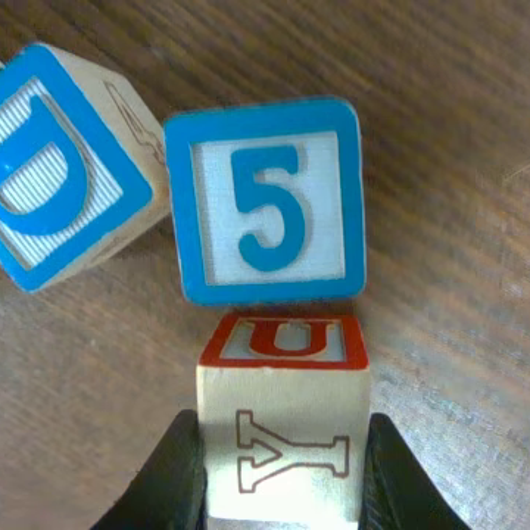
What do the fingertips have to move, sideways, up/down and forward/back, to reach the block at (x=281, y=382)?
0.0 inches right; 0.8 inches up; 0.3 inches back
